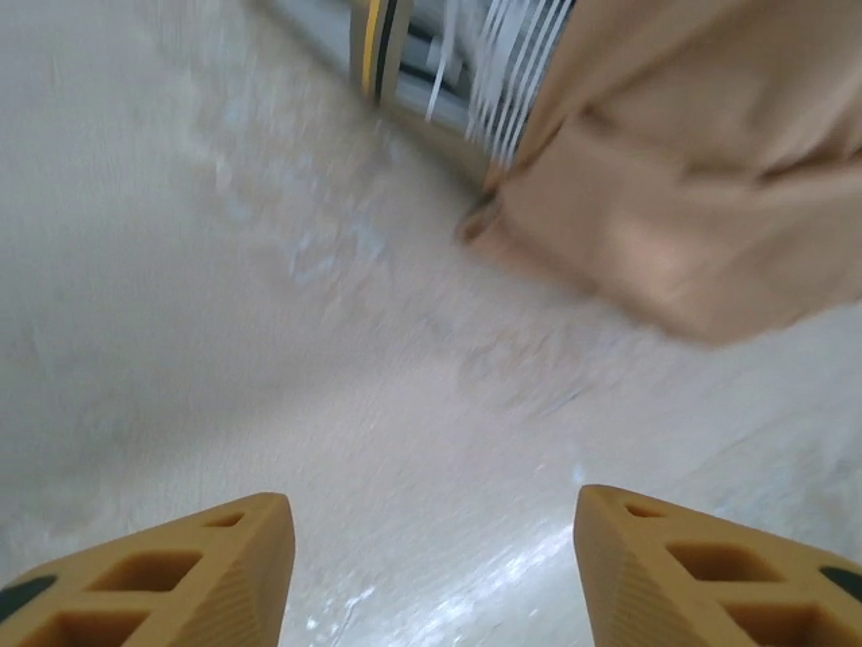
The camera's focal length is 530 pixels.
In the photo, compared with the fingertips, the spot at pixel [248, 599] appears lower.
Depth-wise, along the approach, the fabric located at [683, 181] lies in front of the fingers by 7.0 centimetres.
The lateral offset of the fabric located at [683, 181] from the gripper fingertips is 6.6 centimetres right.
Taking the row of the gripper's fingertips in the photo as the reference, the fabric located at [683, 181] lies above it.
